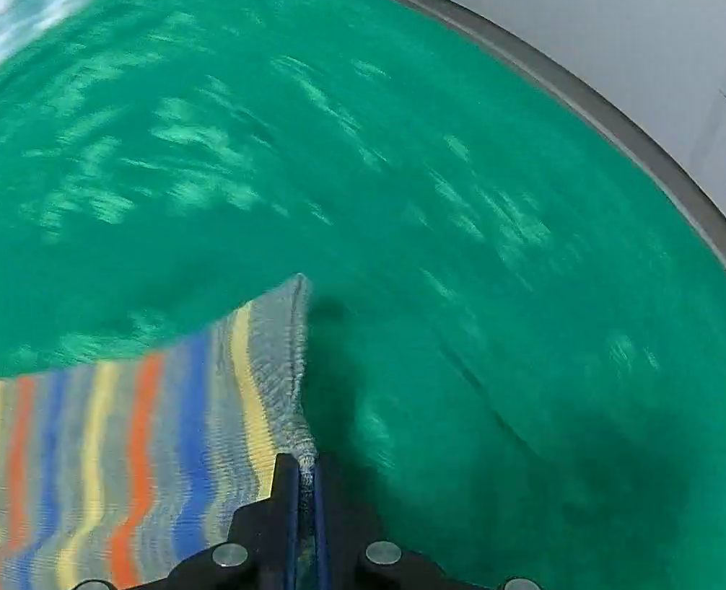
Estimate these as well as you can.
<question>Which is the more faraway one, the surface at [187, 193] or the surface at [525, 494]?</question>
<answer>the surface at [187, 193]</answer>
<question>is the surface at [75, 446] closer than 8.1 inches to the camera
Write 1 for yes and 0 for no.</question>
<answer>1</answer>
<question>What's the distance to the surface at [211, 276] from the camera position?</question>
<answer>around 7.2 inches</answer>
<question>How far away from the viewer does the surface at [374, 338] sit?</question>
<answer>around 6.2 inches</answer>
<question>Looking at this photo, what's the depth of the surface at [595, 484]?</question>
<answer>around 4.8 inches</answer>
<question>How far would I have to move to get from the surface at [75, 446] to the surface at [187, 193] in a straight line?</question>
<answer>around 5.3 inches</answer>
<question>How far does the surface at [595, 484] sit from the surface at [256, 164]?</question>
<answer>around 8.0 inches</answer>
